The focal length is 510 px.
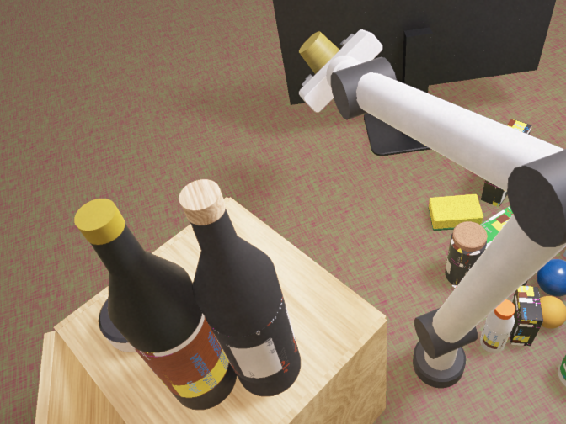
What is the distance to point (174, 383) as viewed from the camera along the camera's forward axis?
20.67 inches

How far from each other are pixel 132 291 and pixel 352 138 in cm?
94.5

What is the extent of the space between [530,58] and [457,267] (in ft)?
1.805

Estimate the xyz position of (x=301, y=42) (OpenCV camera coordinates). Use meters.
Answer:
(0.038, -0.356, 1.078)

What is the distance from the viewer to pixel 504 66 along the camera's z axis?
114.6 cm

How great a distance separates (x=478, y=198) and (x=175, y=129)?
803 mm

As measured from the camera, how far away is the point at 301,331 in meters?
0.626

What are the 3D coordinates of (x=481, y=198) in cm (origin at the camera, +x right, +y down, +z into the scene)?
(43.3, -2.9, 109.7)

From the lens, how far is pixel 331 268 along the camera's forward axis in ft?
3.433

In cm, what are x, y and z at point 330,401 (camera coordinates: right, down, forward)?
(5.8, 23.1, 62.3)

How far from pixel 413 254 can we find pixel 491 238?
0.522 ft

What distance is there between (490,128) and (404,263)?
0.605 m

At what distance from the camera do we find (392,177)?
46.57 inches

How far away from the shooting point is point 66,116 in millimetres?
1515

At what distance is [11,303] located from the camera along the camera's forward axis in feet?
3.651

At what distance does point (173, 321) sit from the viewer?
44.7 centimetres

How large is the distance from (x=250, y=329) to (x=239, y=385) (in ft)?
0.543

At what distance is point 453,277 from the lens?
95.5 cm
